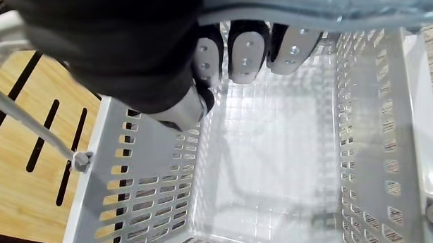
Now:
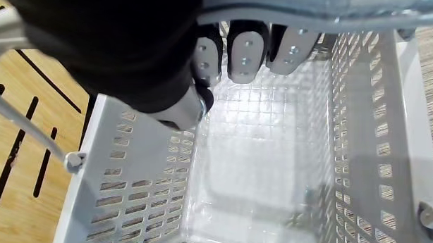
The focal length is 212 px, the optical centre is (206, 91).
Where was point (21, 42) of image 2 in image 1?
on the gripper
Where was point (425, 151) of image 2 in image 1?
out of view
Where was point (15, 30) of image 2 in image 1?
on the gripper
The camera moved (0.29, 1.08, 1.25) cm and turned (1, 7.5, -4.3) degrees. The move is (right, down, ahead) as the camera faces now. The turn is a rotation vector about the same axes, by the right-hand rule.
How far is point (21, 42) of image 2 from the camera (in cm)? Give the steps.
Same point in image 1: it moves with the camera, so can't triangulate
Estimated depth ≈ 6.9 cm
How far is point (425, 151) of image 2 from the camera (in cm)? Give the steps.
Same point in image 1: out of view, so can't triangulate
Estimated depth ≈ 11.5 cm
